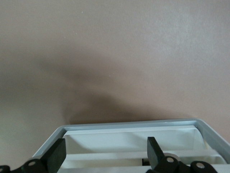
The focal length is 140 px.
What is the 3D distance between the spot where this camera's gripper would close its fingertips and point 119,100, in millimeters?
113

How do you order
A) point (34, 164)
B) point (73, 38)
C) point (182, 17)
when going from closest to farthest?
point (34, 164) < point (182, 17) < point (73, 38)

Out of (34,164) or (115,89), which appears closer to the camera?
(34,164)

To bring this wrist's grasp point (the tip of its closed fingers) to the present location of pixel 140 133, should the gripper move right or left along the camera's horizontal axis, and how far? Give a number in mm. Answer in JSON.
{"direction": "right", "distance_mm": 55}

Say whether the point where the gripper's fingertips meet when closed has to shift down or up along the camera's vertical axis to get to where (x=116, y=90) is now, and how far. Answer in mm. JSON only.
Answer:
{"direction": "up", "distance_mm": 57}

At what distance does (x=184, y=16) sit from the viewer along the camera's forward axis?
218 mm

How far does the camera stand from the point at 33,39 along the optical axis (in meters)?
0.251

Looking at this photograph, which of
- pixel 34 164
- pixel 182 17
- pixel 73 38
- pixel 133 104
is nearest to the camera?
pixel 34 164

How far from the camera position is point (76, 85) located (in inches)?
10.59

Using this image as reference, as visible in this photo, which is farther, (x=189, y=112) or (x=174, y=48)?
(x=189, y=112)

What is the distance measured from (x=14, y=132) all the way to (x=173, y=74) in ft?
1.196

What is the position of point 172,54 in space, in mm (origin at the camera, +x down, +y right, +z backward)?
(-56, 96, -236)

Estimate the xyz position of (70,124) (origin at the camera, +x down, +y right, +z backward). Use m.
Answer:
(0.077, -0.096, -0.295)

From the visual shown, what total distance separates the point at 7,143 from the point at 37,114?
121 millimetres

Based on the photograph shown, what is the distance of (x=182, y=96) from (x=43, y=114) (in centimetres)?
28.2

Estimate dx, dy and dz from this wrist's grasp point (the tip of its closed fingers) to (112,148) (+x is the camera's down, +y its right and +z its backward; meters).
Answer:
(0.049, 0.004, -0.094)

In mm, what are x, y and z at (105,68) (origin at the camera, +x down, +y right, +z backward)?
(-35, -19, -254)

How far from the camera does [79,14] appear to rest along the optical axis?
232 millimetres

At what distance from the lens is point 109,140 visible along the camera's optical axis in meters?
0.258

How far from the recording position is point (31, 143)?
32.1cm

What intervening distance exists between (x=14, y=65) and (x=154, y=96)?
27.6 centimetres

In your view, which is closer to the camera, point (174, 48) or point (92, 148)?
point (174, 48)

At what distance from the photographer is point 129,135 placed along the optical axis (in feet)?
0.834

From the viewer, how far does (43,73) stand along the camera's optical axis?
0.882ft

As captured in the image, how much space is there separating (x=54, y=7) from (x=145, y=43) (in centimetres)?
16.6

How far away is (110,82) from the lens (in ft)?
0.854

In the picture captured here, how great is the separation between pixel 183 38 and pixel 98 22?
14.4 cm
